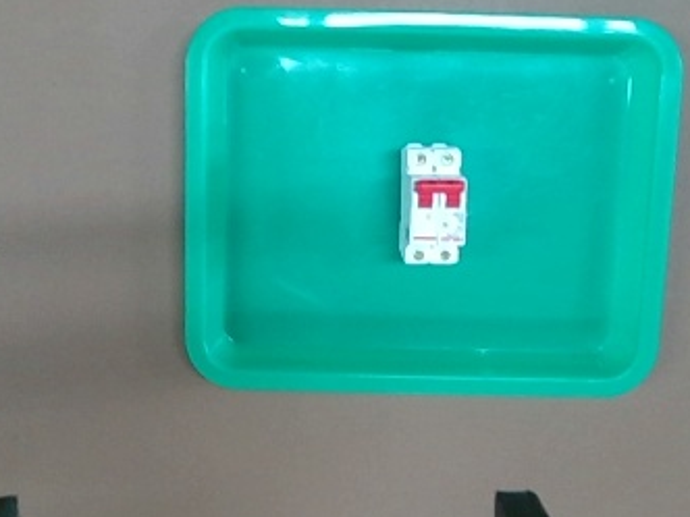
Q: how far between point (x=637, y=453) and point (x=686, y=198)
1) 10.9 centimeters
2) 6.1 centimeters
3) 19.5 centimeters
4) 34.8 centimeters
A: 3) 19.5 centimeters
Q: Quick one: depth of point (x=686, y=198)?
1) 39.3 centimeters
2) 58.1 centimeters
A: 2) 58.1 centimeters
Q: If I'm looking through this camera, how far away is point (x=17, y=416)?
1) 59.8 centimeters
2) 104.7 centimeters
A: 1) 59.8 centimeters
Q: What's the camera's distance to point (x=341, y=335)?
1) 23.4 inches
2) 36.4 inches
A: 1) 23.4 inches
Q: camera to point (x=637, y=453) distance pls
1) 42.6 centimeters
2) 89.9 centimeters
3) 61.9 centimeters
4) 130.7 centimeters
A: 3) 61.9 centimeters
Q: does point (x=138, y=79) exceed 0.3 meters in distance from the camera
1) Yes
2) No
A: 1) Yes
